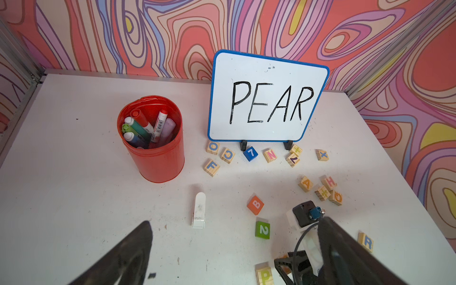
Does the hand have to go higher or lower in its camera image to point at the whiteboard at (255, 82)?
Up
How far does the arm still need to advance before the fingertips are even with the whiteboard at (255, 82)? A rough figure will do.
About 34 cm
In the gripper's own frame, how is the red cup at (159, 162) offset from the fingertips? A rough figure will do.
Left by 12 cm, down by 7 cm and forward by 17 cm
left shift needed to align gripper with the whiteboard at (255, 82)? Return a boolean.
False
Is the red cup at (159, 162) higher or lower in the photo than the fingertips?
Higher
